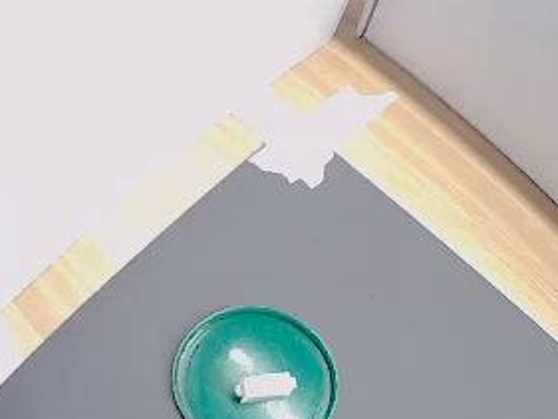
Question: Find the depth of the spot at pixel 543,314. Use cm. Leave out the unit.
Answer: 34.0

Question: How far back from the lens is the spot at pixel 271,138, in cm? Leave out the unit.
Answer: 36.8

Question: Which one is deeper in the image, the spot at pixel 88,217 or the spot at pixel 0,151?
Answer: spot at pixel 88,217

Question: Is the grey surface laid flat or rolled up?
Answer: It is laid flat.

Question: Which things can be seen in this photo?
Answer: A round green lid-like object with a white piece on it, a grey mat, a light wooden surface and a ragged white patch are in view.

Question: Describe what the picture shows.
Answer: The picture looks down on a corner of a grey surface resting on pale wood, with a shiny round object near the bottom edge and overexposed white areas above.

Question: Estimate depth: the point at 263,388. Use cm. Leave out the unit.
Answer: 28.2

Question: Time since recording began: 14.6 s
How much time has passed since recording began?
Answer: 14.6 seconds have passed since recording began.

